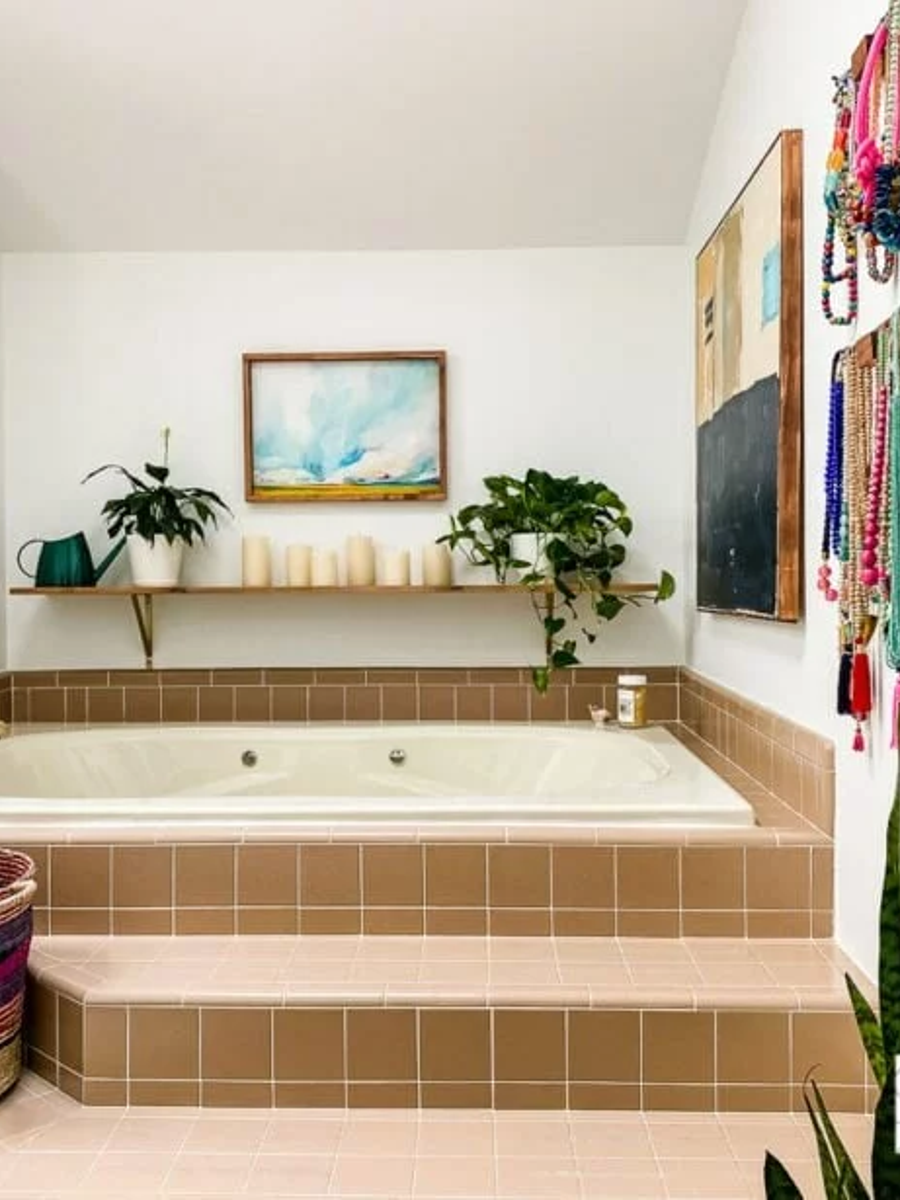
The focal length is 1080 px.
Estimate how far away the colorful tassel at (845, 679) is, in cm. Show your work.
Endpoints: (845, 651), (843, 715)
Physical span ≈ 10.5 cm
Span in pixels = √((845 − 843)² + (715 − 651)²) = 64 px
Depth = focal length × physical span / span in pixels = 1080 × 10.5 / 64 = 177.2 cm
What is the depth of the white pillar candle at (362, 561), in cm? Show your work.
Endpoints: (359, 535), (361, 587)
Physical span ≈ 16.3 cm
Span in pixels = √((361 − 359)² + (587 − 535)²) = 52 px
Depth = focal length × physical span / span in pixels = 1080 × 16.3 / 52 = 338.5 cm
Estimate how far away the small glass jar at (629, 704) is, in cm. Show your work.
Endpoints: (632, 672), (629, 728)
Physical span ≈ 16.3 cm
Span in pixels = √((632 − 629)² + (728 − 672)²) = 56 px
Depth = focal length × physical span / span in pixels = 1080 × 16.3 / 56 = 314.4 cm
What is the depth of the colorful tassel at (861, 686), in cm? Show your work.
Endpoints: (861, 651), (861, 720)
Physical span ≈ 11.1 cm
Span in pixels = 720 − 651 = 69 px
Depth = focal length × physical span / span in pixels = 1080 × 11.1 / 69 = 173.7 cm
